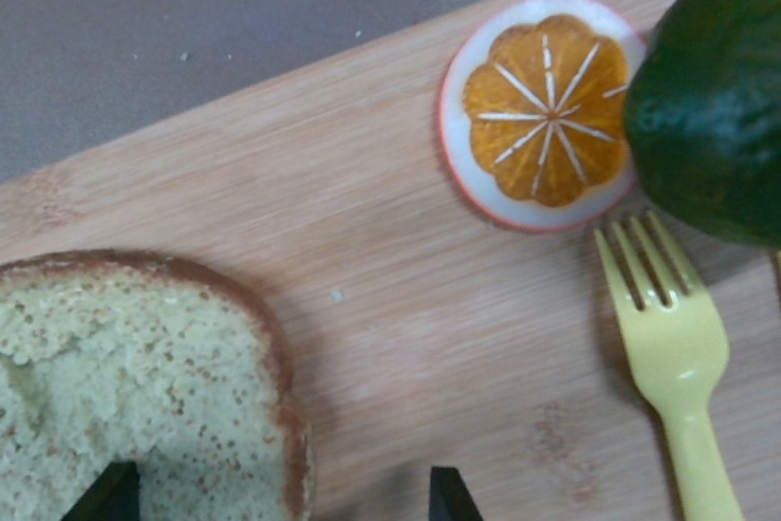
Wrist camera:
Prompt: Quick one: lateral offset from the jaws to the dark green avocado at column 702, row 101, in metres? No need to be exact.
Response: right by 0.08 m

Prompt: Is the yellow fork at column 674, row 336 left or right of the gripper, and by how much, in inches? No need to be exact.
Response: right by 4 in

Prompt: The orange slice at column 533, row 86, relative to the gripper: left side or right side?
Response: right

